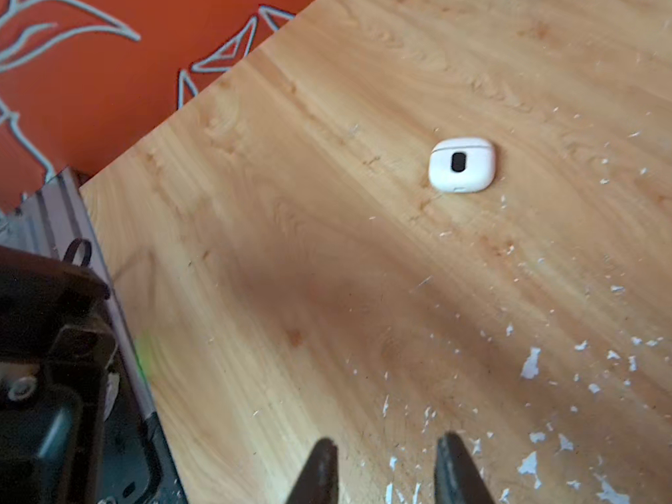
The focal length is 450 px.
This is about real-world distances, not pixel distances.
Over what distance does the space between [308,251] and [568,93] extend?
26.1 cm

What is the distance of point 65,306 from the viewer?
0.519 feet

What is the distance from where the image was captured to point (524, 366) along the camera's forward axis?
0.935 ft

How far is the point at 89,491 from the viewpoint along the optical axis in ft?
0.447

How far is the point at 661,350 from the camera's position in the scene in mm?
257

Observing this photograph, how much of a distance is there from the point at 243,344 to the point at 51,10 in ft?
1.330

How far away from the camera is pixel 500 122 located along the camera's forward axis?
374 mm

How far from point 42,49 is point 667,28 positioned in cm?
63.5

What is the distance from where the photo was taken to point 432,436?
291 millimetres

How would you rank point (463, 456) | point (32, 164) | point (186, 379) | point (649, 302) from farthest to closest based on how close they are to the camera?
point (32, 164), point (186, 379), point (649, 302), point (463, 456)

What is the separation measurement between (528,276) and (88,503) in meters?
0.270

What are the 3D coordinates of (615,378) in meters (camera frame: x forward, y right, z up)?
(0.261, 0.170, -0.071)

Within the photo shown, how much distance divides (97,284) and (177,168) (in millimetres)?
375

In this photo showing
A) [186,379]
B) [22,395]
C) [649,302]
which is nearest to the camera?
[22,395]

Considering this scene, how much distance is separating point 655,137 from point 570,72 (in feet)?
0.314

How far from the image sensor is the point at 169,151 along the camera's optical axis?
53.7 cm

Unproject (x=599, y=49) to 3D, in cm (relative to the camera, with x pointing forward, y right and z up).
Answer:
(36.6, 24.0, 17.2)

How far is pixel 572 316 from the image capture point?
285 mm

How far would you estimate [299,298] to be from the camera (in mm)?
377

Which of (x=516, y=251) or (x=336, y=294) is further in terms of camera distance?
(x=336, y=294)

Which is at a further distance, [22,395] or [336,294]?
[336,294]

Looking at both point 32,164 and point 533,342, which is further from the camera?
point 32,164

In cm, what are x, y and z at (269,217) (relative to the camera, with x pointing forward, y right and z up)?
(42.9, -6.0, 3.3)
